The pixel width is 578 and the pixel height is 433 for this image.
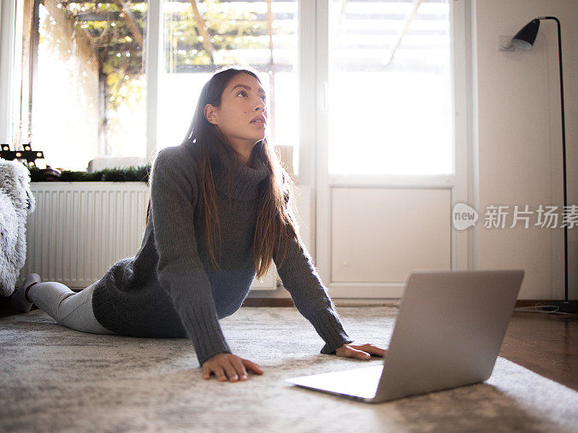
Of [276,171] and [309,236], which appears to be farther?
[309,236]

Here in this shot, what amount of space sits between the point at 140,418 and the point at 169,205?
55 cm

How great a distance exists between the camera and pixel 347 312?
8.34ft

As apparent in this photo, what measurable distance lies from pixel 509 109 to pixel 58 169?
104 inches

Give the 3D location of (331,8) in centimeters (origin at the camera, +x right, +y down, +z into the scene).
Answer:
(25, -123, 312)

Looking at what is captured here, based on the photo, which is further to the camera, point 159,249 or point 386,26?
point 386,26

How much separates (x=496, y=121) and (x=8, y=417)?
9.27ft

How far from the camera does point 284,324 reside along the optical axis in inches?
81.1

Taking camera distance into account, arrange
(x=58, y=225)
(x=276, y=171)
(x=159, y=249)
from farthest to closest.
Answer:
(x=58, y=225) > (x=276, y=171) > (x=159, y=249)

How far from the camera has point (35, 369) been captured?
117 cm

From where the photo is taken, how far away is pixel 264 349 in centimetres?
145

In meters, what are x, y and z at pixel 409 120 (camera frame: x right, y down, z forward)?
(0.73, -0.58, 3.17)

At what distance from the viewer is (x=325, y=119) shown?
121 inches

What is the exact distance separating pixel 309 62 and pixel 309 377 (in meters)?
2.39

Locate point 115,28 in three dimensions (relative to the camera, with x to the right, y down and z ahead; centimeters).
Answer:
(-107, -115, 326)

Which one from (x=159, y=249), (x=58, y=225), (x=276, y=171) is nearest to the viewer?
(x=159, y=249)

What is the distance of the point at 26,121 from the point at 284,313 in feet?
6.68

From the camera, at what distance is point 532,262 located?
9.69 feet

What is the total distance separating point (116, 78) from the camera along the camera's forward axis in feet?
10.7

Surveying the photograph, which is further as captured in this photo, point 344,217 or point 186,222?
point 344,217

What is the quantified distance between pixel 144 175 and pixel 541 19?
7.66 ft

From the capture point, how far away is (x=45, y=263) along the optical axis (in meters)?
2.90

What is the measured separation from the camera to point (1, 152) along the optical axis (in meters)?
2.89
